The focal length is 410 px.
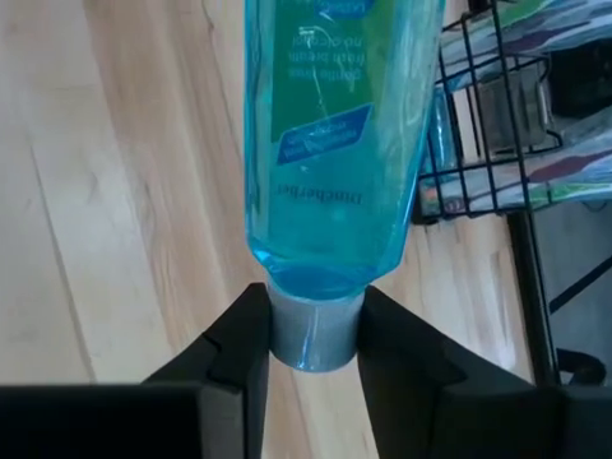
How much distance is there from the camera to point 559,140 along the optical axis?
1.090 feet

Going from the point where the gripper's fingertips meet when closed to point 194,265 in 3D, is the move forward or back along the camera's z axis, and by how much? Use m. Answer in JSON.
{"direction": "forward", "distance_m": 0.144}

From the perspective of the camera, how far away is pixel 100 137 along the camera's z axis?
0.732 feet

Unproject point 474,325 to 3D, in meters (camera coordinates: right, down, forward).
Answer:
(0.173, 0.099, 0.439)

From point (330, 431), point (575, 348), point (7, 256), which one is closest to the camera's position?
point (7, 256)

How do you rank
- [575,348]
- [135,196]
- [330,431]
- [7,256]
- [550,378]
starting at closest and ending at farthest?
[7,256], [135,196], [330,431], [550,378], [575,348]

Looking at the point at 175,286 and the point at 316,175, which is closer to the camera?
the point at 316,175

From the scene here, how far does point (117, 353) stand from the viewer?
0.223 meters

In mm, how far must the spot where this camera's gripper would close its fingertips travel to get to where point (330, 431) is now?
245

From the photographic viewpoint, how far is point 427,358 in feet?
0.223

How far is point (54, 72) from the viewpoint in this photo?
210 millimetres

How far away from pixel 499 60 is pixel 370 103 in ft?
0.984

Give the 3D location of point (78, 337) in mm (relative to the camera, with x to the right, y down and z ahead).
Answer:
(-122, 58, 211)

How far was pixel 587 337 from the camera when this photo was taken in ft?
9.013

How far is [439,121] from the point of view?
36.1 cm

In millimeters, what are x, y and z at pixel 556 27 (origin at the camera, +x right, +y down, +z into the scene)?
(165, -134, 285)

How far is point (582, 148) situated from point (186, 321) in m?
0.303

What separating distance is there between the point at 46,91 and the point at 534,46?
31.1cm

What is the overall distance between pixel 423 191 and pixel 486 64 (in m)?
0.109

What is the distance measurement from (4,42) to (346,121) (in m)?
0.218

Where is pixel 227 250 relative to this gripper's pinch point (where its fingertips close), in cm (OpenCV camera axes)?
(-5.4, -0.5, 15.9)

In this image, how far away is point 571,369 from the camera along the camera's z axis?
0.542 m

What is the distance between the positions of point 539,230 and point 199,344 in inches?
107.81

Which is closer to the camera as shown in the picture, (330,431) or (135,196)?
(135,196)

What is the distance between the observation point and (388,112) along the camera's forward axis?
0.069 meters

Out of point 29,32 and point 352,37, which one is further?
point 29,32

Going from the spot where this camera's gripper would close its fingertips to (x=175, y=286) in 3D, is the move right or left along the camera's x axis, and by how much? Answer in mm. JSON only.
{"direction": "left", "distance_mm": 81}
